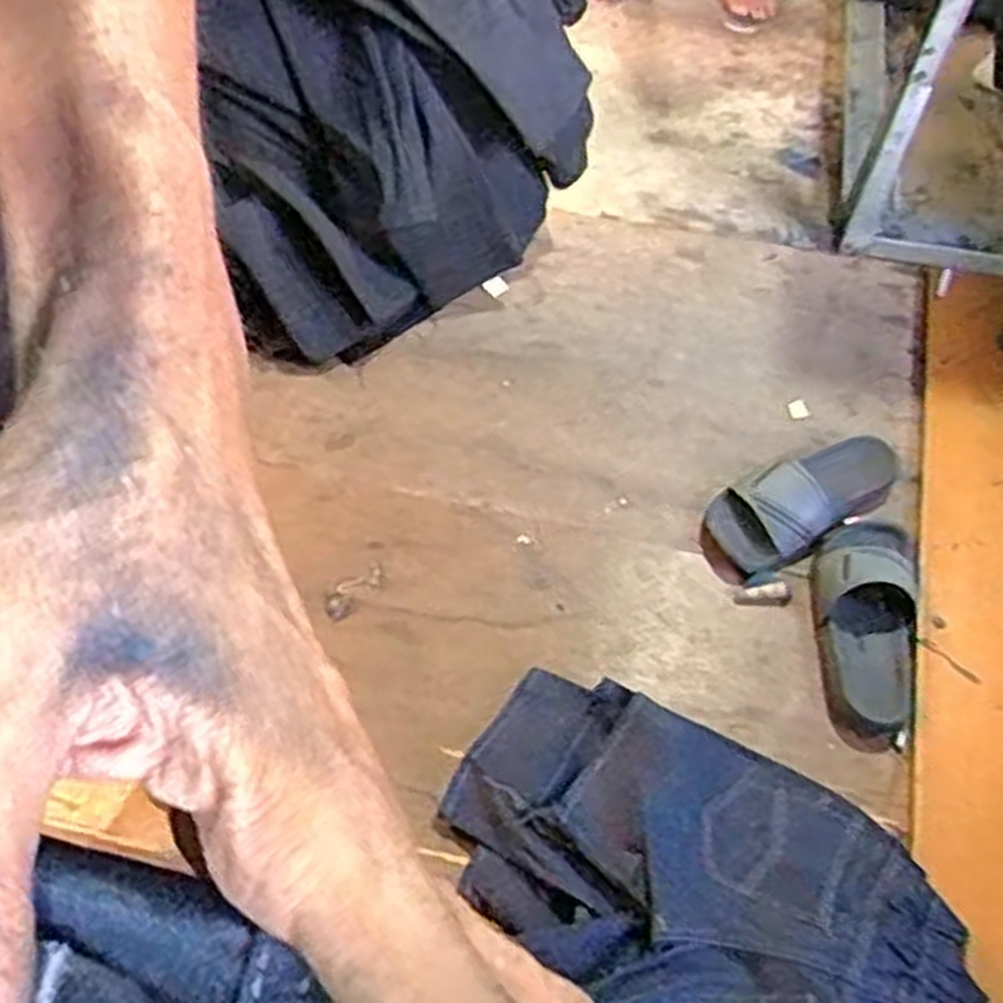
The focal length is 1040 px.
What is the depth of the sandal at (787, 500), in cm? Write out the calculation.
Opposite edges: (715, 549), (897, 455)
Actual size ≈ 26.1 cm
Size in the image = √((897 − 715)² + (549 − 455)²) = 205 px
Depth = focal length × actual size ÷ size in the image = 1040 × 26.1 ÷ 205 = 132.4 cm
